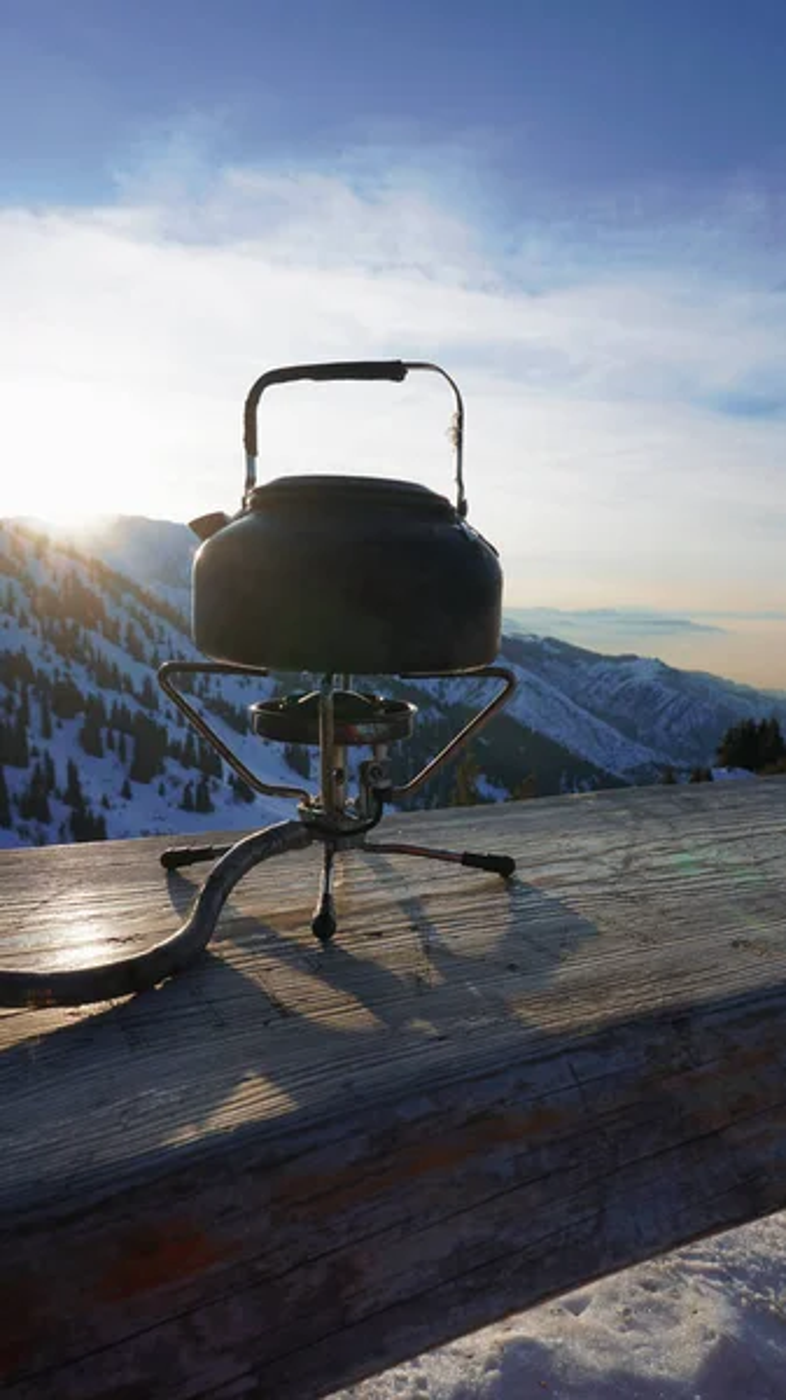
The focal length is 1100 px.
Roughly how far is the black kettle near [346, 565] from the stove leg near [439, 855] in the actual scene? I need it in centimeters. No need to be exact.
23 cm.
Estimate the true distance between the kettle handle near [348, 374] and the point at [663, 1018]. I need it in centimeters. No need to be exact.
34 cm.
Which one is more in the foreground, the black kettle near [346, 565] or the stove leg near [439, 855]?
The black kettle.
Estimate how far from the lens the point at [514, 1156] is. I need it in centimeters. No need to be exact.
39 cm.
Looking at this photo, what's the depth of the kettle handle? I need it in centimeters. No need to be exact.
55 cm.
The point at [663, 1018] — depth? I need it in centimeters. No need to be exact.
45 cm.
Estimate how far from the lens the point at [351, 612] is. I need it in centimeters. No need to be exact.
47 cm.
